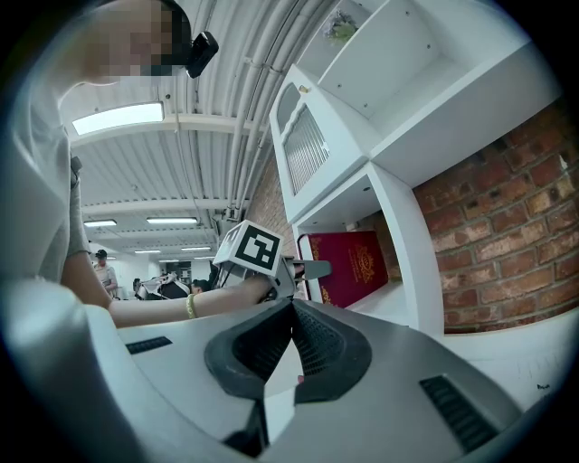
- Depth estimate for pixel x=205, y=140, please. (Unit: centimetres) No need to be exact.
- It's roughly 151 centimetres from the lens.
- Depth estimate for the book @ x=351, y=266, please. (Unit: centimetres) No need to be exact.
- It's roughly 30 centimetres from the lens.
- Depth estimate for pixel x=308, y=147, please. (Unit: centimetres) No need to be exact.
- It's roughly 33 centimetres from the lens.
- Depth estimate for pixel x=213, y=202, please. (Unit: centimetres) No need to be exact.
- It's roughly 282 centimetres from the lens.
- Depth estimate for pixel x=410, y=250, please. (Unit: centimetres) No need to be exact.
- It's roughly 16 centimetres from the lens.
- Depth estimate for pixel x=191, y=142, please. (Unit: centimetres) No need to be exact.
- It's roughly 145 centimetres from the lens.
